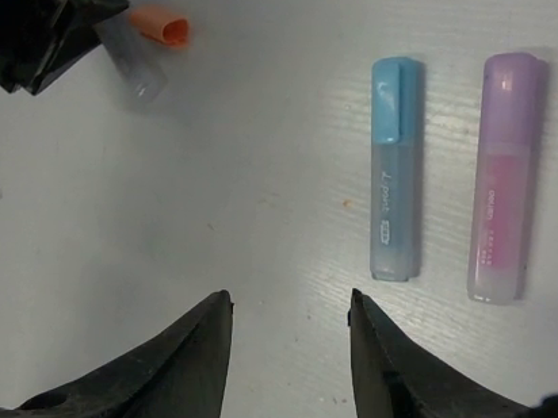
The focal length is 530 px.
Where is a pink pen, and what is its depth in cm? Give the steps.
Pixel: (515, 76)
Endpoints: (494, 303), (516, 53)
Span in the image = √((516 - 494)² + (303 - 53)²) = 251 px
Physical span ≈ 11.8 cm
Distance = focal length · physical span / span in the image = 530 · 11.8 / 251 = 24.9 cm
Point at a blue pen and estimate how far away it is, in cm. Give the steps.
Pixel: (397, 73)
Endpoints: (392, 280), (396, 58)
Span in the image = √((396 - 392)² + (280 - 58)²) = 222 px
Physical span ≈ 11.5 cm
Distance = focal length · physical span / span in the image = 530 · 11.5 / 222 = 27.5 cm
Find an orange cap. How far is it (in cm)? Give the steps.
Pixel: (159, 25)
Endpoints: (131, 13), (189, 36)
Span in the image = √((189 - 131)² + (36 - 13)²) = 62 px
Physical span ≈ 4.4 cm
Distance = focal length · physical span / span in the image = 530 · 4.4 / 62 = 37.6 cm
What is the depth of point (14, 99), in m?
0.487
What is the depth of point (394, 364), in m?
0.092
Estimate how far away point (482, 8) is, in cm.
25.8
